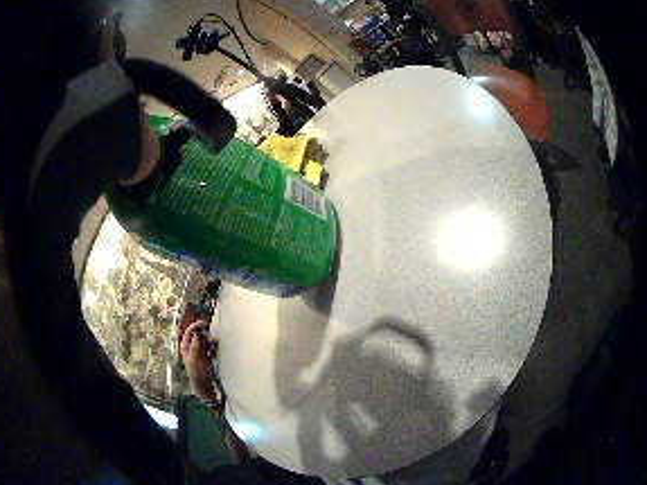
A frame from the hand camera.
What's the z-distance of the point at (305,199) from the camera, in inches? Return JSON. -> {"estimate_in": 5.6}
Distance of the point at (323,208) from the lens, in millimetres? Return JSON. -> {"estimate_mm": 156}
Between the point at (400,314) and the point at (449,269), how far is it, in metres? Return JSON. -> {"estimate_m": 0.039}
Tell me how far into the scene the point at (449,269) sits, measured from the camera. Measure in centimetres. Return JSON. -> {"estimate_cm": 8.0}
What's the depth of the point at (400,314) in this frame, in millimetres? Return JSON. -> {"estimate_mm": 95}
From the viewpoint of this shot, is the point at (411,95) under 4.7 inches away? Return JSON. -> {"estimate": false}
